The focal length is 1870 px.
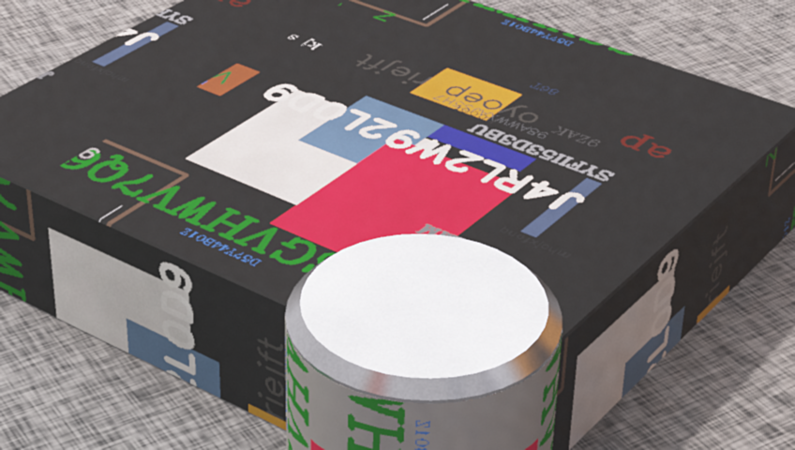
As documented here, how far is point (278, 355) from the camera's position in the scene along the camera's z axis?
60.7cm

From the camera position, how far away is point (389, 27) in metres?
0.758

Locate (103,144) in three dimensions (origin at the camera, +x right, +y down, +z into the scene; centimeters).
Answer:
(-10.6, -2.9, 67.5)

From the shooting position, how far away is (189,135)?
2.236 ft

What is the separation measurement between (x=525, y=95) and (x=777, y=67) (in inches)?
7.28

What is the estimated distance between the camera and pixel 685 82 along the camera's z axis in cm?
72.4

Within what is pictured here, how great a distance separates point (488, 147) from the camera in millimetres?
679

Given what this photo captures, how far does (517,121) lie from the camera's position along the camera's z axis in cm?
69.6

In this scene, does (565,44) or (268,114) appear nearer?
(268,114)

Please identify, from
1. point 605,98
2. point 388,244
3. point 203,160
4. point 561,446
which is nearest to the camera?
point 388,244

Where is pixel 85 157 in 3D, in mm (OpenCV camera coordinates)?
(-111, -24, 667)

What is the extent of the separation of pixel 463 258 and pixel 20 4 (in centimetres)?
43.4

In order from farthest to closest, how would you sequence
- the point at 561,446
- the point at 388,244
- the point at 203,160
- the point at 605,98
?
the point at 605,98, the point at 203,160, the point at 561,446, the point at 388,244

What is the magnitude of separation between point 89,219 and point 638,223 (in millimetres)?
187

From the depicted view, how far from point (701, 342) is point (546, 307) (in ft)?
0.618

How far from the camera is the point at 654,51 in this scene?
85.9 centimetres

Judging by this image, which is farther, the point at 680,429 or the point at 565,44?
the point at 565,44

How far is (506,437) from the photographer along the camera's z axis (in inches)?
19.05

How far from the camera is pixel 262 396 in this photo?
62.2 cm

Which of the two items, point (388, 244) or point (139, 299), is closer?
point (388, 244)

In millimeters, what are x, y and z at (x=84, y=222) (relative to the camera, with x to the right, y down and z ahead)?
(-107, -1, 638)

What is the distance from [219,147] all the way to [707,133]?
0.589 feet

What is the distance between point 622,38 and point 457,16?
129 millimetres
